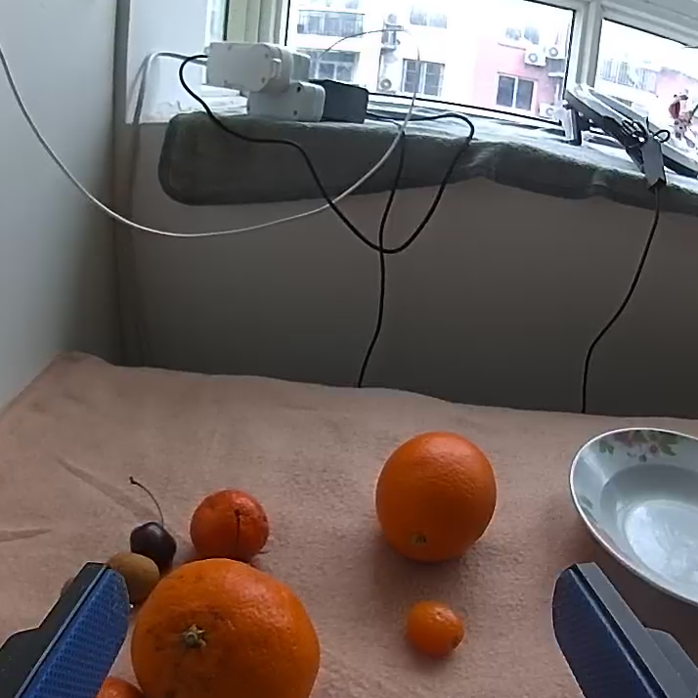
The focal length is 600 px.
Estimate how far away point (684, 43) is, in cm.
104.1
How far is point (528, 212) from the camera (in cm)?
52.9
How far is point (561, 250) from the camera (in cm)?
54.4
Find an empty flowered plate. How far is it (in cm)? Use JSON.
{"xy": [695, 524], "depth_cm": 34.7}
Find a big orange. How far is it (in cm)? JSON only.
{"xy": [226, 651], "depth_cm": 19.6}
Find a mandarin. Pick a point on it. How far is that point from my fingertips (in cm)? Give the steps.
Where the fingertips would meet: at (338, 562), depth ≈ 13.1 cm
Mandarin: at (231, 526), depth ≈ 29.2 cm
Forward = object depth - fingertip depth = 29.2 - 13.1 = 16.1 cm
Right of the fingertips ≈ -5.4 cm
Down from the fingertips ≈ 2.5 cm
Distance = √(forward² + right² + down²) = √(16.1² + (-5.4)² + 2.5²) = 17.2 cm
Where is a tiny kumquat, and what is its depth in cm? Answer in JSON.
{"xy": [433, 629], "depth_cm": 25.8}
